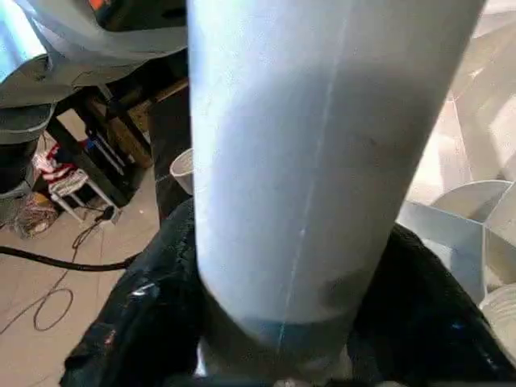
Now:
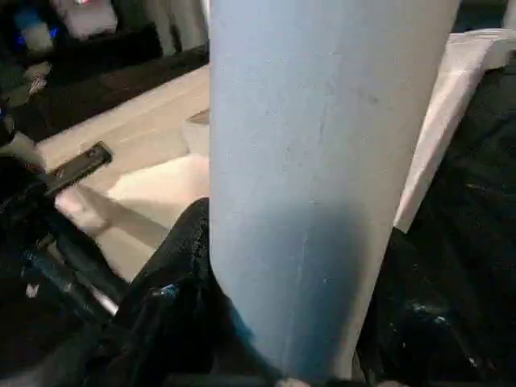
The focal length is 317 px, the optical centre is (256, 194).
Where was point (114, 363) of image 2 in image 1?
on the gripper
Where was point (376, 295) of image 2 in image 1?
on the gripper
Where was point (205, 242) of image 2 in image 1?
on the gripper
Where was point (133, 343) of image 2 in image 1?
on the gripper
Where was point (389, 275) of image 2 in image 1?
on the gripper
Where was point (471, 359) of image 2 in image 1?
on the gripper
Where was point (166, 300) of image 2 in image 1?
on the gripper
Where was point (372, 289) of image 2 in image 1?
on the gripper
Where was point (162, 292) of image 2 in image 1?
on the gripper
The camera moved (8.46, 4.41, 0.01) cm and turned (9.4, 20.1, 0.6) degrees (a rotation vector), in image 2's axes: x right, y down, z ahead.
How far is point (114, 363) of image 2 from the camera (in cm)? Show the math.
Match in image 1: it moves with the camera, so can't triangulate
Depth by eye ~ 5.3 cm
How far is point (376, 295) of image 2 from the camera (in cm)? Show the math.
Match in image 1: it moves with the camera, so can't triangulate
Depth by eye ~ 7.3 cm
